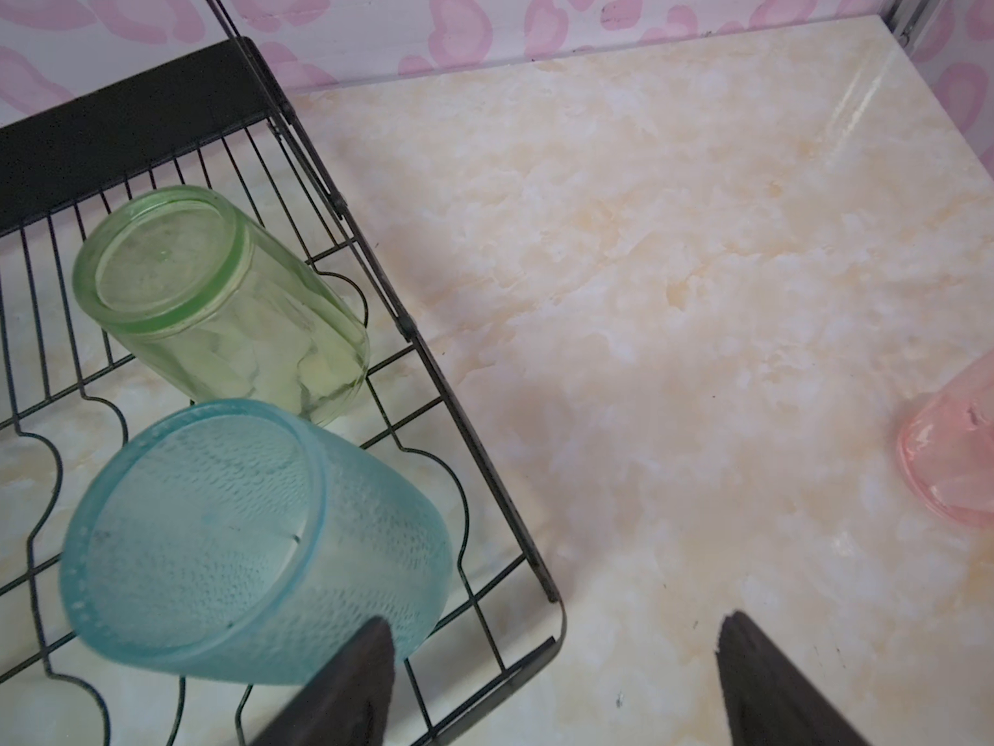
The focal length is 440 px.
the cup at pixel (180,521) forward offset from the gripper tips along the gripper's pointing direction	1.9 centimetres
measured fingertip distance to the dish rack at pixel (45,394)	34.8 centimetres
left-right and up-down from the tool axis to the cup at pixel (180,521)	left 9.1 centimetres; up 1.4 centimetres
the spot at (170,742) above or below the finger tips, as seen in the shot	below
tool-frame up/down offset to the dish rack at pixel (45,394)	down 2.9 centimetres
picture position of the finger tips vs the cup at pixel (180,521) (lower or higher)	lower
